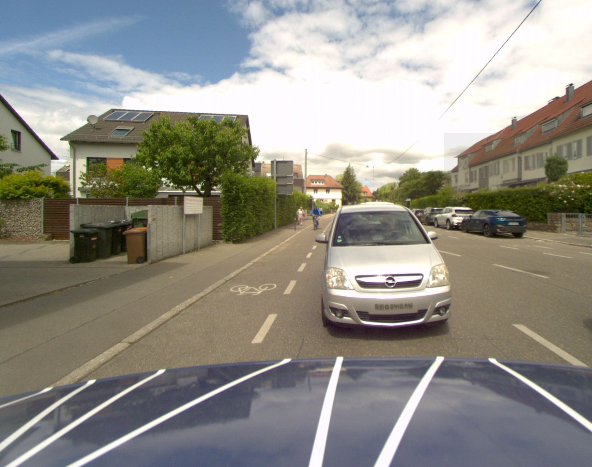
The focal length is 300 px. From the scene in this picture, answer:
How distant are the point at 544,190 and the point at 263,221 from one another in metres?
15.6

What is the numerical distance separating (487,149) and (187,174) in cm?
4168

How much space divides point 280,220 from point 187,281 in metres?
14.9

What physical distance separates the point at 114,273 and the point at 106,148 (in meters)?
20.8

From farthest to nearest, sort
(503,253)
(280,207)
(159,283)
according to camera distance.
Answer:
(280,207), (503,253), (159,283)

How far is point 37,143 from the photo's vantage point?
1183 inches

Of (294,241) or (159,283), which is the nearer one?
(159,283)

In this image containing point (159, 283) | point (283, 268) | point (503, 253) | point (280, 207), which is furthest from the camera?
point (280, 207)

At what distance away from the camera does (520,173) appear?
2920 cm

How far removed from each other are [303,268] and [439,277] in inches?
211

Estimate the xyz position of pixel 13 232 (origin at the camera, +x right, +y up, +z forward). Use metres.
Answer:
(-11.97, 0.17, 14.90)

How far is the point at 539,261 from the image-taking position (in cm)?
825

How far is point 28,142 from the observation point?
1152 inches

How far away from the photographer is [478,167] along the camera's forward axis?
132 ft

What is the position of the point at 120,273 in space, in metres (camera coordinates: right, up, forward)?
(-4.38, -0.97, 8.50)

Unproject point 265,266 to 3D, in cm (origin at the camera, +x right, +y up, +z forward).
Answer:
(-81, -95, 908)

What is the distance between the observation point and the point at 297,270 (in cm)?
835

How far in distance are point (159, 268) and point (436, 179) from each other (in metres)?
49.0

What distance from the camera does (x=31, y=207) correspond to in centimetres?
1468

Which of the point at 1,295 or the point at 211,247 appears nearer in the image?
the point at 1,295

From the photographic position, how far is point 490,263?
786 centimetres

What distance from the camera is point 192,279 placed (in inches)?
304

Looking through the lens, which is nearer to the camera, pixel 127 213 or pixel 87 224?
pixel 87 224
